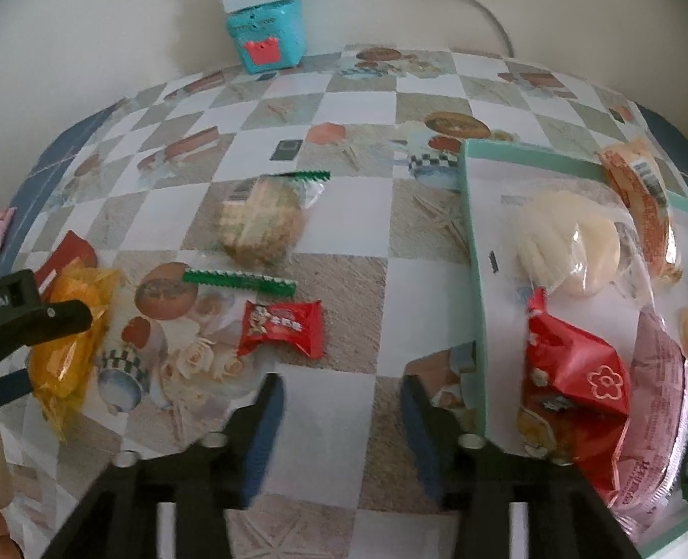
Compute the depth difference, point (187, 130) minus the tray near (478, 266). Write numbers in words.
Fourteen centimetres
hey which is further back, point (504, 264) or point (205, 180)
Point (205, 180)
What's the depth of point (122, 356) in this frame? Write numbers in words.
Fifteen centimetres
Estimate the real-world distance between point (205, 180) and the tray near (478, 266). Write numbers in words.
Twenty centimetres
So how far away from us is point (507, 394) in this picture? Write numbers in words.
Twelve centimetres
